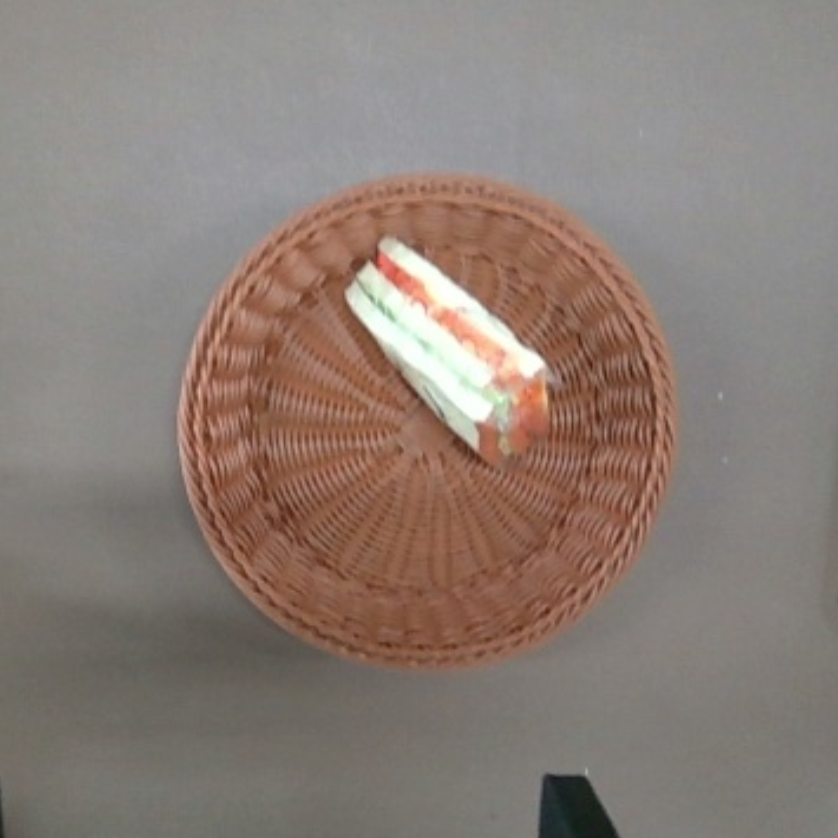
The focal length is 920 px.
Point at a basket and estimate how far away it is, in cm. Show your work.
Position in the image: (293, 539)
Edge pixels: (178, 421), (678, 421)
Size in the image = 678 - 178 = 500 px
True size ≈ 29.7 cm
Depth = focal length × true size / size in the image = 920 × 29.7 / 500 = 54.6 cm
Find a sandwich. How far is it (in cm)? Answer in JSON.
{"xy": [447, 348], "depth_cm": 49.0}
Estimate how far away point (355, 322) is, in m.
0.567
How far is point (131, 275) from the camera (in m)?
0.573
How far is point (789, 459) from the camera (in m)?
0.603
